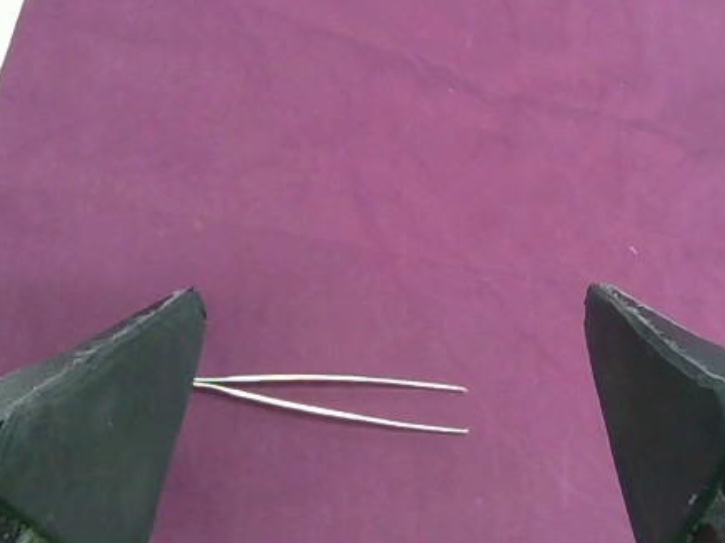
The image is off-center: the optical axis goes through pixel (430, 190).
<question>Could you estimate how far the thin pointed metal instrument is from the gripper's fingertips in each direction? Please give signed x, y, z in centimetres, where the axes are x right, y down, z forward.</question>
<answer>(-5.1, 4.4, 9.0)</answer>
